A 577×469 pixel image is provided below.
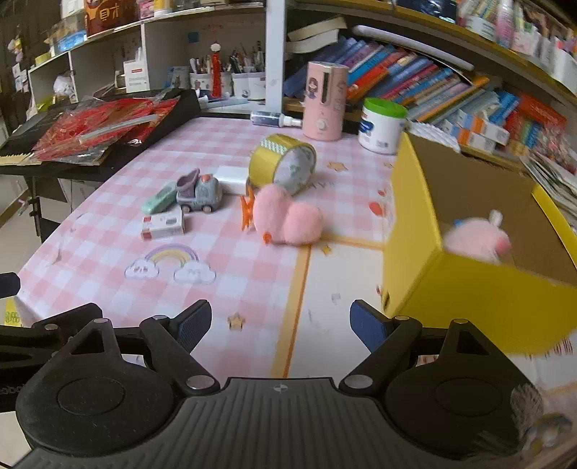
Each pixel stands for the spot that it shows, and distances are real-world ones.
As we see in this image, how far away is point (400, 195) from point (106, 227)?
1.226ft

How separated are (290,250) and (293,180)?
0.375 ft

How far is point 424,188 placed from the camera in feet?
0.63

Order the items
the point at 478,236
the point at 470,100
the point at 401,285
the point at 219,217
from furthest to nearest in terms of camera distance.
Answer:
1. the point at 470,100
2. the point at 219,217
3. the point at 478,236
4. the point at 401,285

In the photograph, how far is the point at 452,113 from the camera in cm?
53.2

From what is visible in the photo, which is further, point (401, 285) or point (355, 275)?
point (355, 275)

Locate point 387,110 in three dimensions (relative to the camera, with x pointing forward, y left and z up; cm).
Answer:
(44.4, -20.8, 24.6)

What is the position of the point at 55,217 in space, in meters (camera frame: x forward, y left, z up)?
(1.407, 1.548, 0.157)

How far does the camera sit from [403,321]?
8.8 cm

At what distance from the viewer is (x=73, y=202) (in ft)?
3.70

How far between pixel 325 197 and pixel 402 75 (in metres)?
0.44

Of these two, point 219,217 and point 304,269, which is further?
point 219,217

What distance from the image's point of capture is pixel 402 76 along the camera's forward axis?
52.3cm

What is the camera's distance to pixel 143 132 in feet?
1.56

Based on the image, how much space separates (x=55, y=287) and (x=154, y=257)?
0.463ft

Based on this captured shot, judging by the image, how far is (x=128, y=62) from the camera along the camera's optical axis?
655 mm

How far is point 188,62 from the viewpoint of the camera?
78.5 centimetres

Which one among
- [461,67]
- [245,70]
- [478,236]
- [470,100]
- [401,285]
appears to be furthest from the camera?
[245,70]

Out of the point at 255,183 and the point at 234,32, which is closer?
the point at 255,183

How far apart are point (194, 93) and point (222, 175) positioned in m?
0.43

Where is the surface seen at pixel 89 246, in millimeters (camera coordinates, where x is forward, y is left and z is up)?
(292, 247, -9)

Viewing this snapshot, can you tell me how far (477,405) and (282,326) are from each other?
202mm

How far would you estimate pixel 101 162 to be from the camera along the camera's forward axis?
44.3 centimetres
